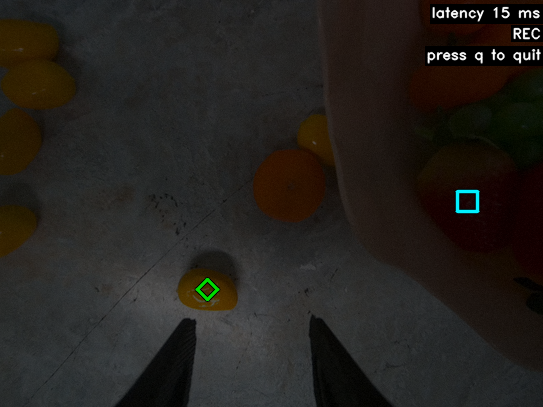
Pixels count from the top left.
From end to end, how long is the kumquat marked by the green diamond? 1.5 in
